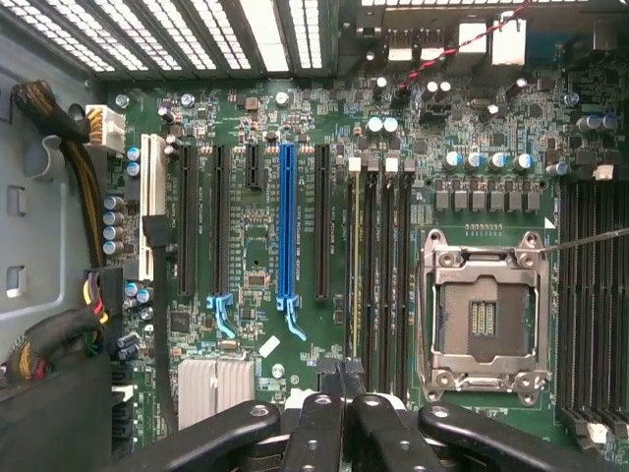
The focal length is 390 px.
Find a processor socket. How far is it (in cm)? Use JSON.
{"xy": [484, 300], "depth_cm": 22.5}
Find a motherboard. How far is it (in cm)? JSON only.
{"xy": [370, 220], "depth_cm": 23.0}
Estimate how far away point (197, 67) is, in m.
0.22
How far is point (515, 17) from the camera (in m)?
0.20
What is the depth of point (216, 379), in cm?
23.0
